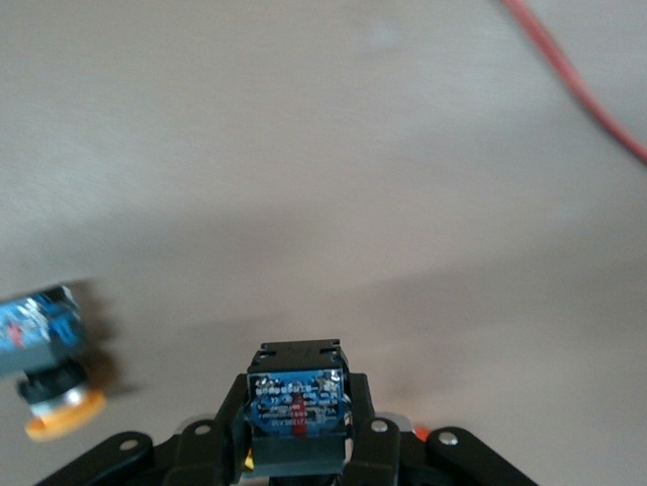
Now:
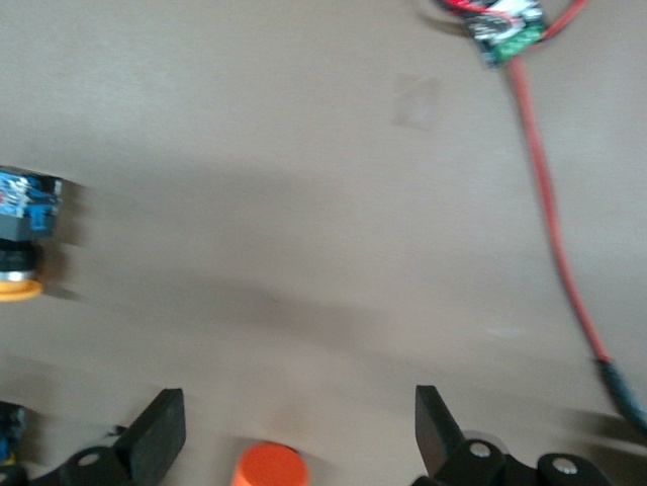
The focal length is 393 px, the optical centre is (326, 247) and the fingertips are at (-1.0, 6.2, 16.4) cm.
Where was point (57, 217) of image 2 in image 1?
[81, 321]
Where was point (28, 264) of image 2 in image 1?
[79, 377]
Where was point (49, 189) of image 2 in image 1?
[60, 298]
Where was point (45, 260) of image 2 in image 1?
[92, 366]
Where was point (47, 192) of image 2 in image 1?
[60, 302]
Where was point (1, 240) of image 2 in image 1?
[42, 368]
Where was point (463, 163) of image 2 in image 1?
[451, 63]
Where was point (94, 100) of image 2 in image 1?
[57, 190]
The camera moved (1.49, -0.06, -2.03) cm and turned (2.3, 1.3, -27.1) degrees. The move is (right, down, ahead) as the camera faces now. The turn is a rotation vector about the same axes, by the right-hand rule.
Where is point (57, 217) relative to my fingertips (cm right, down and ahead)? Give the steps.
In image 1: (81, 321)
Lens distortion: small
With the camera's turn undone = (81, 321) rotated by (-2.3, -1.3, 27.1) degrees = (57, 214)
Parallax in y = 214 - 217 = -3 px, too small to triangulate
Estimated depth ≈ 25.2 cm
Right of the camera ≈ -17.5 cm
Down from the camera ≈ -2.0 cm
Offset = (right, down, depth) - fingertips = (-17.5, -2.0, 25.2) - (-1.0, 6.2, 16.4) = (-16.5, -8.2, 8.8) cm
Would closing now pinch that exact spot? no
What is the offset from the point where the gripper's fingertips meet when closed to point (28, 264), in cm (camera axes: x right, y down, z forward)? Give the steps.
In image 1: (79, 377)
Lens distortion: small
With the camera's turn undone = (79, 377) rotated by (-2.3, -1.3, 27.1) degrees = (28, 264)
Parallax in x = 28 - 28 = 0 px, too small to triangulate
Estimated depth ≈ 24.0 cm
Right of the camera ≈ -18.4 cm
Down from the camera ≈ 1.1 cm
Offset = (right, down, depth) - fingertips = (-18.4, 1.1, 24.0) - (-1.0, 6.2, 16.4) = (-17.4, -5.1, 7.6) cm
Would closing now pinch that exact spot? no
